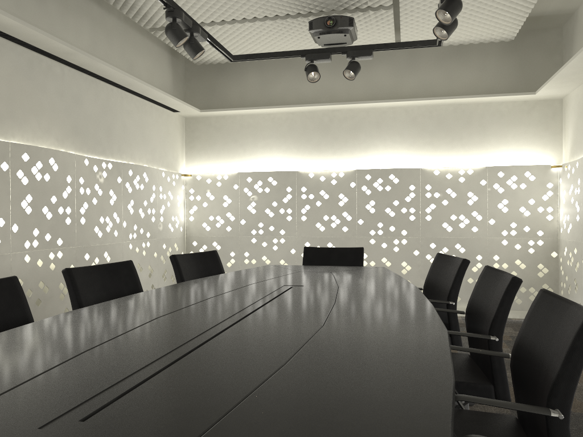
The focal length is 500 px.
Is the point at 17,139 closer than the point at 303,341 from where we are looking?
No

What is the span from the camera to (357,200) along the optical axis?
487 centimetres

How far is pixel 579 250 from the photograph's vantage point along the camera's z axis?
3941 millimetres

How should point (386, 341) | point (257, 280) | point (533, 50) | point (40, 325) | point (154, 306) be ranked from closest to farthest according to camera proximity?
point (386, 341), point (40, 325), point (154, 306), point (257, 280), point (533, 50)

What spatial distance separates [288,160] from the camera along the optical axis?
517 cm

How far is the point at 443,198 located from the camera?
4699 millimetres

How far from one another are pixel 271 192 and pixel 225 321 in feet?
11.7

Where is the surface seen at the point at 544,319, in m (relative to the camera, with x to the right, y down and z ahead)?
(0.70, 0.28, 1.40)

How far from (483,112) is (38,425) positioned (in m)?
4.72

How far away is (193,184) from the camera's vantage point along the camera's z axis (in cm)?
526

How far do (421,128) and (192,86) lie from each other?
2439 millimetres

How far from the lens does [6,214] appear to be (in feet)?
9.58

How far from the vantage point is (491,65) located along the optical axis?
4.72 meters

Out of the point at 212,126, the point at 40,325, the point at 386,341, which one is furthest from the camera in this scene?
the point at 212,126

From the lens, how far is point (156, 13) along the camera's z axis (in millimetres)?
3794

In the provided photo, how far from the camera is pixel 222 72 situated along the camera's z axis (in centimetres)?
532

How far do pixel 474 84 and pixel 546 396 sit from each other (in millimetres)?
4137

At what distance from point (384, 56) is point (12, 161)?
11.3 ft

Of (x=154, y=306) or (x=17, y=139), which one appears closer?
(x=154, y=306)

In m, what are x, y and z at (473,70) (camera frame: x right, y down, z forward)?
(1.72, -1.40, 4.76)

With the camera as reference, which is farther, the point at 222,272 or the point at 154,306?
the point at 222,272

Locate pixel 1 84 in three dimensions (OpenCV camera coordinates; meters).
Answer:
(-1.70, -0.79, 2.97)

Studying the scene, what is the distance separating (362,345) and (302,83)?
4235mm
